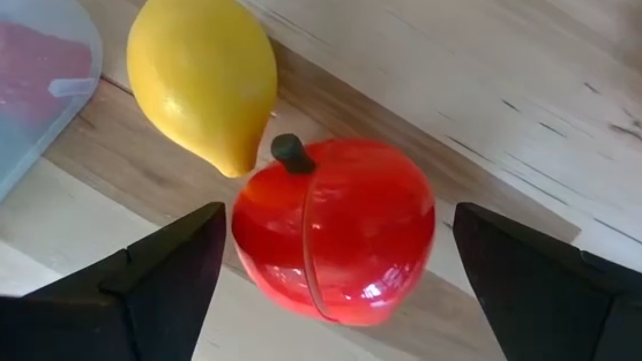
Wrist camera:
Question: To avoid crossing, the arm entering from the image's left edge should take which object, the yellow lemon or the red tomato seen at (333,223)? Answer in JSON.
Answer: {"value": "the yellow lemon"}

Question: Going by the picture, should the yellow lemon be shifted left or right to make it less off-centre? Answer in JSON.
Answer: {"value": "right"}

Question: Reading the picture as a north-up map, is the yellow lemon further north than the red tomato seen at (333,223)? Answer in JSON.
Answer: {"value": "yes"}

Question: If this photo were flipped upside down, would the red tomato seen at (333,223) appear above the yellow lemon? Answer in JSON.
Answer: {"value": "yes"}

